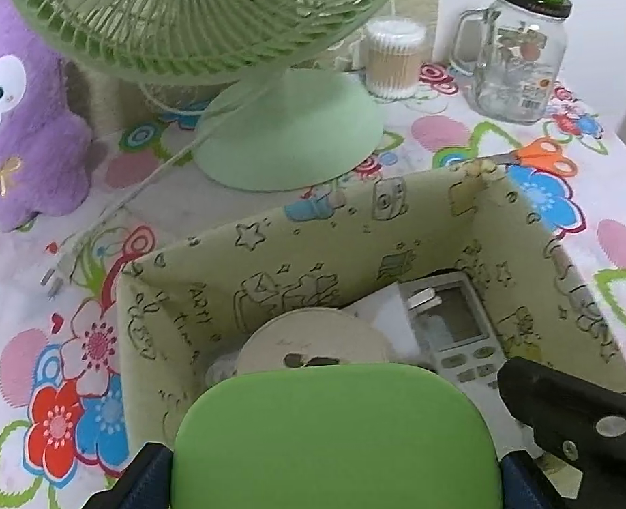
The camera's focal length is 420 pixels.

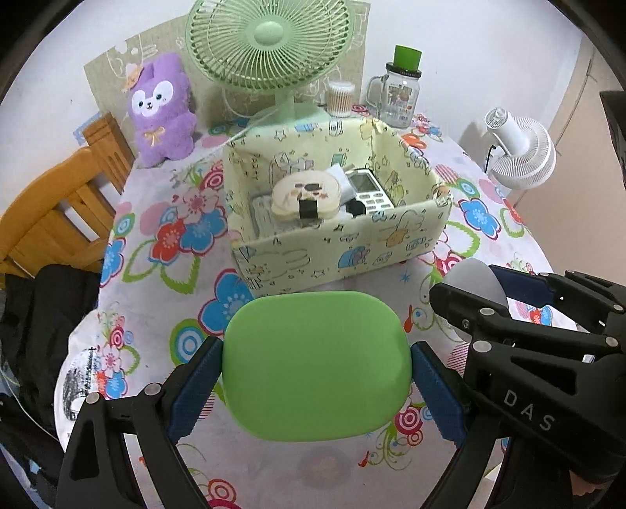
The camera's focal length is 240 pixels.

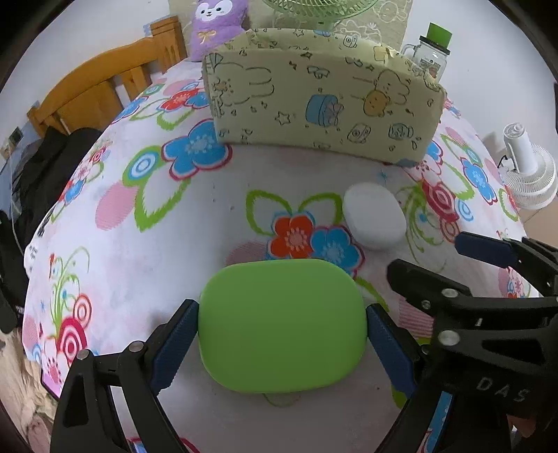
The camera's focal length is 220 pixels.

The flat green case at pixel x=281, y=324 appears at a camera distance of 103 mm.
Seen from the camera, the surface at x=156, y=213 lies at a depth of 159 mm.
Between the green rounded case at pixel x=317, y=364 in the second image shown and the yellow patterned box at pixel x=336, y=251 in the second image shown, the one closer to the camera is the green rounded case.
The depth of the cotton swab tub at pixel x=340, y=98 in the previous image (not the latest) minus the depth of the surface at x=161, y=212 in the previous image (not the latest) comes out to 91 mm.
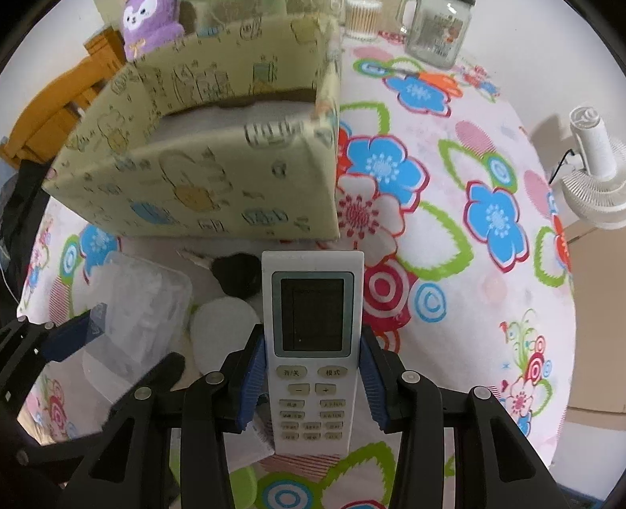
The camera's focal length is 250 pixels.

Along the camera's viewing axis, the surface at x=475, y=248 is 163 mm out.
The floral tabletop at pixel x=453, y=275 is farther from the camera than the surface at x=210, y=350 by 25 mm.
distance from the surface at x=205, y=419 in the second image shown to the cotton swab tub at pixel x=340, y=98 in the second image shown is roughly 567 mm
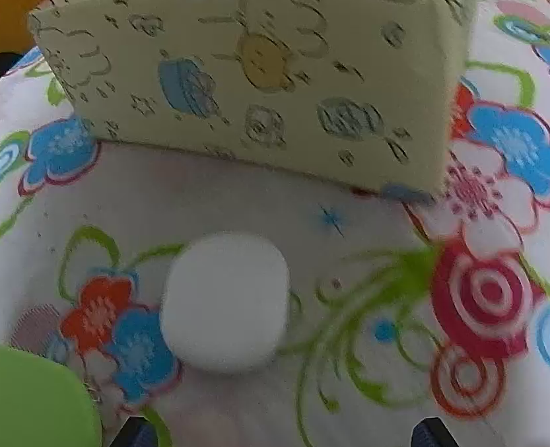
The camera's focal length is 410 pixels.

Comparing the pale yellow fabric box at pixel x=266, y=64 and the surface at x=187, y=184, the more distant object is the surface at x=187, y=184.
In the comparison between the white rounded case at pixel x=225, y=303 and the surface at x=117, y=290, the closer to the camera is the white rounded case at pixel x=225, y=303.
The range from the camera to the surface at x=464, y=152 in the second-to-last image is 193 mm.
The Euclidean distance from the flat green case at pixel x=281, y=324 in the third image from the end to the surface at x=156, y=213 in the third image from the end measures 137 mm.
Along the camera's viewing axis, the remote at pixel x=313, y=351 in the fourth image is 104 mm out.
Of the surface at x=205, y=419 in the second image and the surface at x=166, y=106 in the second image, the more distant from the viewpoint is the surface at x=166, y=106 in the second image.
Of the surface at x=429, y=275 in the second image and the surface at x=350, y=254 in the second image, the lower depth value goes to the surface at x=350, y=254 in the second image.
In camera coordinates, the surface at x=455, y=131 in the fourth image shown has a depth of 202 mm.
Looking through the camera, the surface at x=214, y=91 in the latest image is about 162 mm away.
